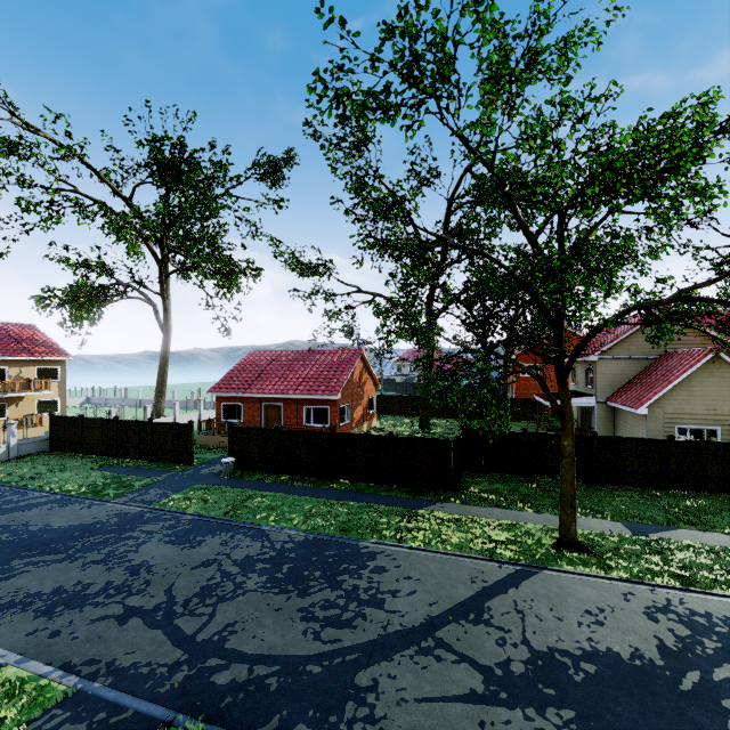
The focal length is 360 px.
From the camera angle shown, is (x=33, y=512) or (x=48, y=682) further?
(x=33, y=512)

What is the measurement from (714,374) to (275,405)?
26101 mm

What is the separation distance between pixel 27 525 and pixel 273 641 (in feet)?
39.4

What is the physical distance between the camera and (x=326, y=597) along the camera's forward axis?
938 centimetres

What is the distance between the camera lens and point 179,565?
10883 millimetres

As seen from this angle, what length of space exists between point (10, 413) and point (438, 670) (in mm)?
39144

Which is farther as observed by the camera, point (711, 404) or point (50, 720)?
point (711, 404)

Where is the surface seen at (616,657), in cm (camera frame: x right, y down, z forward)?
(513, 597, 745)

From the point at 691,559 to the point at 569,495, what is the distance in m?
3.69

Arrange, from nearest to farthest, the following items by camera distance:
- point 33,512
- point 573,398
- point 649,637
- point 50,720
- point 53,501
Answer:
point 50,720 → point 649,637 → point 33,512 → point 53,501 → point 573,398

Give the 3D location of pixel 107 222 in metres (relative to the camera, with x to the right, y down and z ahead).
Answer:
(-22.02, -12.16, 31.25)

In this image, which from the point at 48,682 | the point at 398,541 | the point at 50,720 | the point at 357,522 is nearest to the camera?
the point at 50,720

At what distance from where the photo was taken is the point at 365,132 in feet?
73.3

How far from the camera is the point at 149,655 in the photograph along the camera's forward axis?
752cm

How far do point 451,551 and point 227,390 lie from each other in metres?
20.5

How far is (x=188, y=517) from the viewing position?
14.4 meters

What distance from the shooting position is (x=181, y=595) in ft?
31.0

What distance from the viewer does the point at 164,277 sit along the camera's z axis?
120ft

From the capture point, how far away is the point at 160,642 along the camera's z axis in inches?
309

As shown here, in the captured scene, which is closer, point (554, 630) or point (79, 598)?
point (554, 630)

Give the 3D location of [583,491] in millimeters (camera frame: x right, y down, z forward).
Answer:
(9865, 5692, 16484)

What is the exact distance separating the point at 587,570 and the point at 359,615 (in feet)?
22.5

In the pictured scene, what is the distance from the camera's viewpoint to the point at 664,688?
6.74 metres
